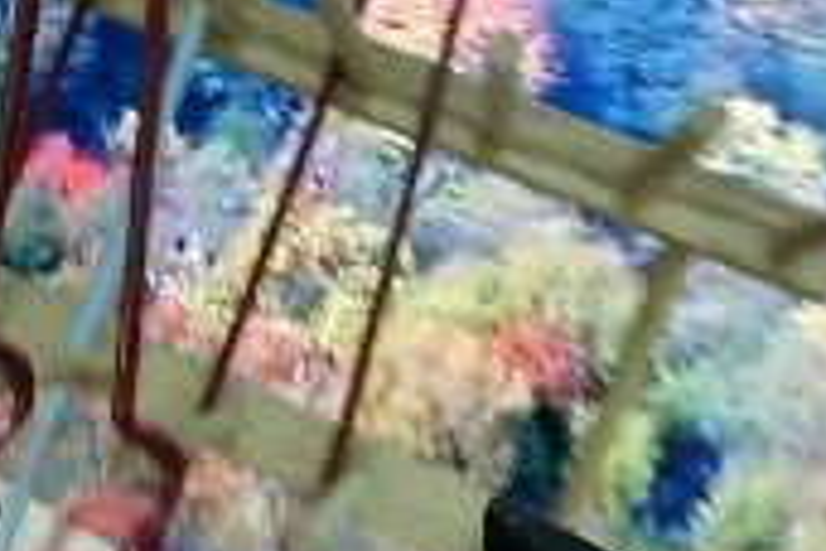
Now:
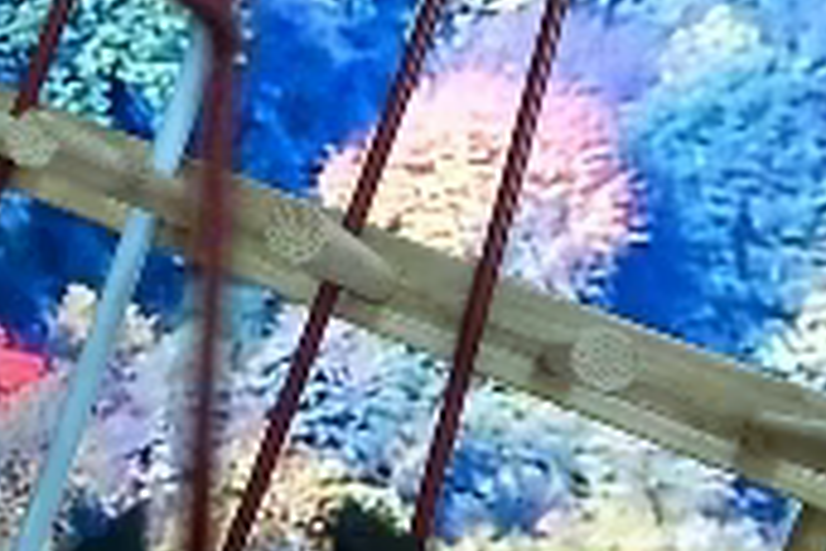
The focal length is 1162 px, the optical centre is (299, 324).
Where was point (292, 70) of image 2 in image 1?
out of view
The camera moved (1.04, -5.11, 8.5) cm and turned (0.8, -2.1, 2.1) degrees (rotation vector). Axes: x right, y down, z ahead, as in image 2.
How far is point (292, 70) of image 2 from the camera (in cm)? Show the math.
In image 1: out of view, so can't triangulate
Depth ≈ 27.0 cm
